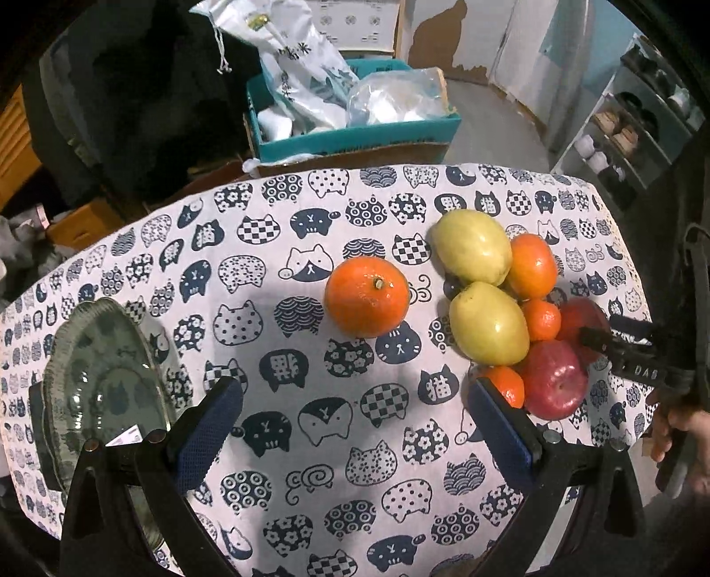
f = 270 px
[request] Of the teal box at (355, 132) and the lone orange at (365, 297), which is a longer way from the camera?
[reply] the teal box
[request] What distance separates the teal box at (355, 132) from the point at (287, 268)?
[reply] about 0.252 m
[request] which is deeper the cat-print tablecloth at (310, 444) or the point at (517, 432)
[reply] the cat-print tablecloth at (310, 444)
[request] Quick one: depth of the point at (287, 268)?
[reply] about 0.232 m
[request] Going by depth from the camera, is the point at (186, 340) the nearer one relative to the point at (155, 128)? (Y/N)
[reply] Y
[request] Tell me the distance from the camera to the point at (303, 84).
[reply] about 0.333 m
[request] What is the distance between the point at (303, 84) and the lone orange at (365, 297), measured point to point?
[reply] about 0.386 m
